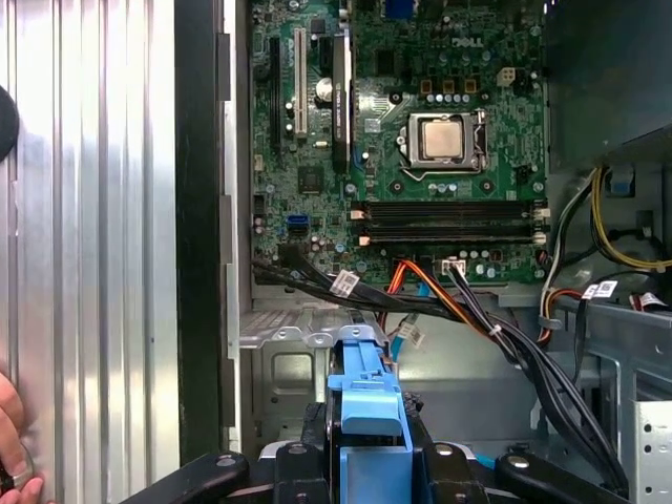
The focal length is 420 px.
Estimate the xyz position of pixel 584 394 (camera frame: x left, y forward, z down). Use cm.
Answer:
(-20.9, 34.7, 11.6)

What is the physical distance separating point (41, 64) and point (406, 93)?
0.320 m

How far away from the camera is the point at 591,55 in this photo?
29.6cm

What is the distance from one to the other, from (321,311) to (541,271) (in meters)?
0.188

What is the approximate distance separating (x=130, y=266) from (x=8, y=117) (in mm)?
166

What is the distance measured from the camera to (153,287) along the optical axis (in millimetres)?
363

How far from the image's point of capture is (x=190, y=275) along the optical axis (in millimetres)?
187

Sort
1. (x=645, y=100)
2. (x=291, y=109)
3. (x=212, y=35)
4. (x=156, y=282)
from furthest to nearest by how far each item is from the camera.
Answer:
(x=156, y=282), (x=291, y=109), (x=645, y=100), (x=212, y=35)

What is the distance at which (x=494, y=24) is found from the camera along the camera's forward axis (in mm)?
348

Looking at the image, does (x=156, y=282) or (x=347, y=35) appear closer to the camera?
(x=347, y=35)

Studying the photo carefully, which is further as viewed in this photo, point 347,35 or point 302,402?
point 302,402

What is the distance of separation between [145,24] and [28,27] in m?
0.101

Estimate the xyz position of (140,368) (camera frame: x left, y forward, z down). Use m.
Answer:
(0.172, 0.362, 0.097)

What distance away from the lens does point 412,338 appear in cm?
31.1

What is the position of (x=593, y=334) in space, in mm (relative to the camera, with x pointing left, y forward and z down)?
(-178, 285, 54)

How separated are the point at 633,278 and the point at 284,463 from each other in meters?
0.359

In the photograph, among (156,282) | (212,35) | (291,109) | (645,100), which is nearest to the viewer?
(212,35)

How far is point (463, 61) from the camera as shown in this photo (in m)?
0.348

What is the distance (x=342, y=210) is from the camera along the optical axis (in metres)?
0.346

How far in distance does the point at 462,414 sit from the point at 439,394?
2.7cm

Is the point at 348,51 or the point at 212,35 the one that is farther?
the point at 348,51

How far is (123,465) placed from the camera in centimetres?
36.1

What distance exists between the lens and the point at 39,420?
361mm
